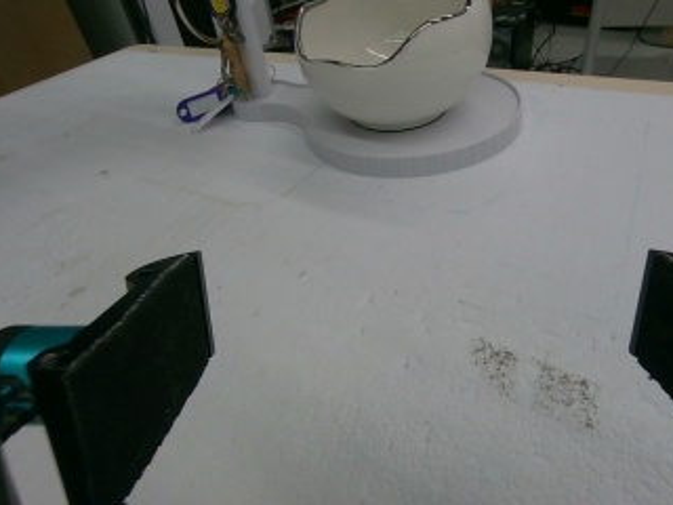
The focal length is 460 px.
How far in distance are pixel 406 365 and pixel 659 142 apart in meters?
0.240

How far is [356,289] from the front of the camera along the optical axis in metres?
0.229

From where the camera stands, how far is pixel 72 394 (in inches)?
2.30

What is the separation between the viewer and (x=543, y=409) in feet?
0.538

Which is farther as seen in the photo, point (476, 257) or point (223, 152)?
point (223, 152)

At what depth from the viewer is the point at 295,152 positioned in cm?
34.9

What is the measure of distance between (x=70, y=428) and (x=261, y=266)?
0.196 meters

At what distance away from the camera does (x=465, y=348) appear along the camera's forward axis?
0.625ft

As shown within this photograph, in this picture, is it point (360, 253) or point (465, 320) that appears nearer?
point (465, 320)

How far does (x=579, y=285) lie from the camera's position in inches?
8.10

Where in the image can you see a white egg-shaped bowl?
[390,53]

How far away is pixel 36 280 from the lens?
278mm

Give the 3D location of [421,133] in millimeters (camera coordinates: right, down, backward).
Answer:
(59, -82, -312)

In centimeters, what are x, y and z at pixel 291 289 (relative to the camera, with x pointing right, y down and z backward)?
(-2.2, 1.9, -23.7)

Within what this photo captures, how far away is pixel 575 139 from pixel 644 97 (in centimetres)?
8.9

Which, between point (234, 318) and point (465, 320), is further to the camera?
point (234, 318)

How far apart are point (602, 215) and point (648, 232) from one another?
24 mm

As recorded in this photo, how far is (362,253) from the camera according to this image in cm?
24.8
